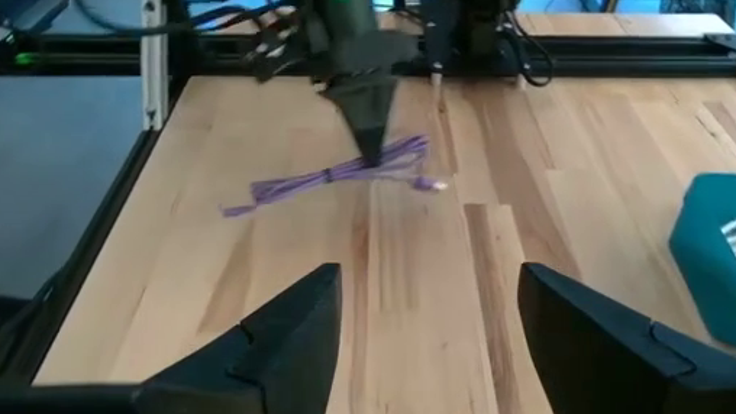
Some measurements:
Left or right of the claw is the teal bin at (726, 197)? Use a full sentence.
Relative to the end effector, the teal bin at (726, 197) falls on the right.

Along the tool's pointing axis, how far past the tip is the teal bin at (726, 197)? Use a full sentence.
The forward distance from the fingertips along the gripper's axis to the teal bin at (726, 197) is 24.2 cm.

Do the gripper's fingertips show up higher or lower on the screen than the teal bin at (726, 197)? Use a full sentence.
The gripper's fingertips are lower in the photo.

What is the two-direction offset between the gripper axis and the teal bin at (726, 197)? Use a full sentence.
The alignment correction needed for the teal bin at (726, 197) in the gripper's own frame is 24.6 cm right and 6.8 cm down.

